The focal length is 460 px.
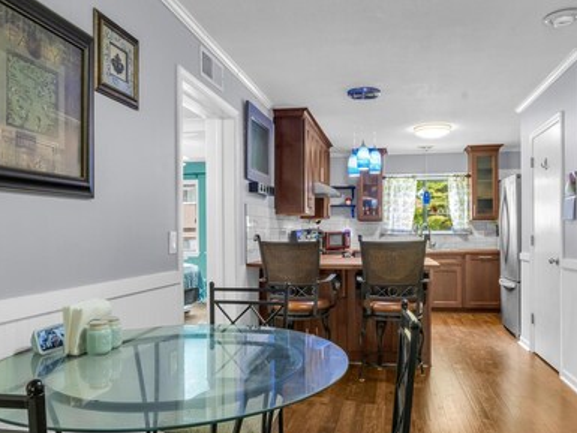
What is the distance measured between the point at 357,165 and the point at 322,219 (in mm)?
1808

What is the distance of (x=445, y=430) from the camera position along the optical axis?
2.55 metres

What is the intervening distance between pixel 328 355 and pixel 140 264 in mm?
1166

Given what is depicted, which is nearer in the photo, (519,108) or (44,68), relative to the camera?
(44,68)

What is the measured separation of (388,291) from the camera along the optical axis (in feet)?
11.4

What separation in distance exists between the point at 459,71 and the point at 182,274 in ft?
8.28

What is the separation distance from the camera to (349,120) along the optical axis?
5132 millimetres

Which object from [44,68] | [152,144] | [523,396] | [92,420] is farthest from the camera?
[523,396]

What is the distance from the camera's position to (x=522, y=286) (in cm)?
442

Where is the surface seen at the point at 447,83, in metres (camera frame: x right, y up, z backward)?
(1.31, 1.09, -3.79)

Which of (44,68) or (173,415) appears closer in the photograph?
(173,415)

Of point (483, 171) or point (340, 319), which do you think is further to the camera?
point (483, 171)

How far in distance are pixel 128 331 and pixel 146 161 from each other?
0.85 metres

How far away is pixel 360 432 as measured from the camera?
2.55 m

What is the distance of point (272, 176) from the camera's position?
4588 mm

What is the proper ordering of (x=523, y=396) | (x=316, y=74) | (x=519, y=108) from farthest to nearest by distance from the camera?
(x=519, y=108) > (x=316, y=74) > (x=523, y=396)

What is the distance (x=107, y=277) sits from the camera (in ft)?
6.47

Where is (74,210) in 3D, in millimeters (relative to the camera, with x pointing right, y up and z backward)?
(-795, 19, -1795)

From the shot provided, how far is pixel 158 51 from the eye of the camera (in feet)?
8.01

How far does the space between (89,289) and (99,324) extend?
0.36 meters

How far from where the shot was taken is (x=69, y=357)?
1.48 meters

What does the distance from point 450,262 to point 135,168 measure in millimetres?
5135

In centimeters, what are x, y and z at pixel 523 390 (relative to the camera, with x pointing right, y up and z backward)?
(168, -124, -314)
